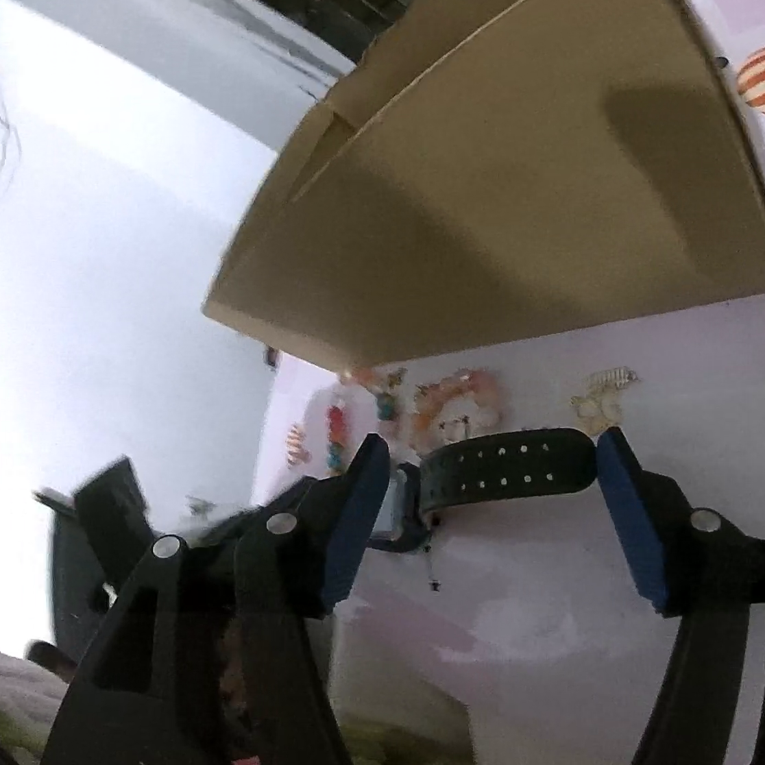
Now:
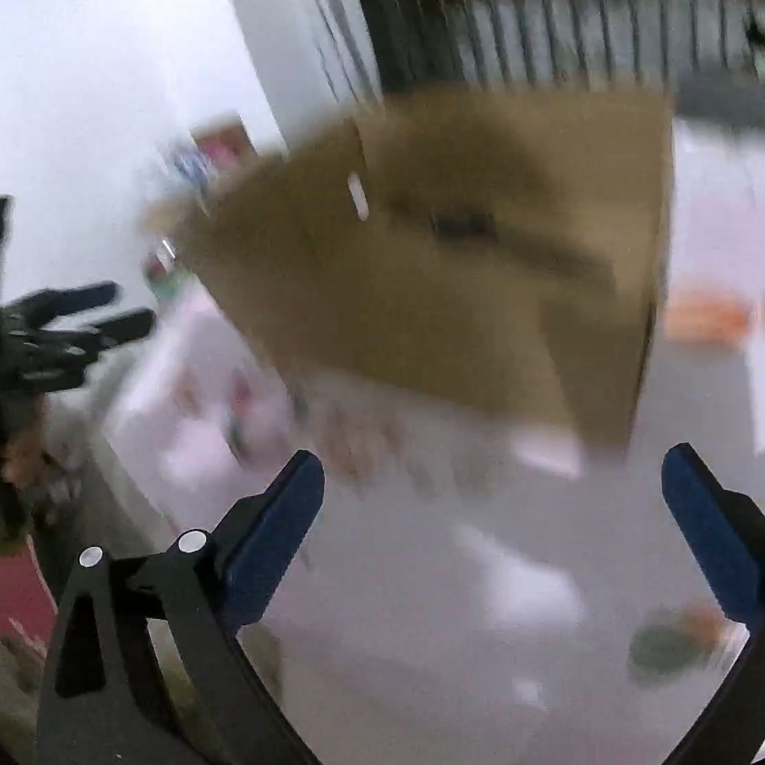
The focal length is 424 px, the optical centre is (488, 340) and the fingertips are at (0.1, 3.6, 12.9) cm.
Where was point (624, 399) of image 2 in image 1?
[752, 200]
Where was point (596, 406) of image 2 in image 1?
[726, 231]
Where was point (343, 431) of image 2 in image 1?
[433, 409]
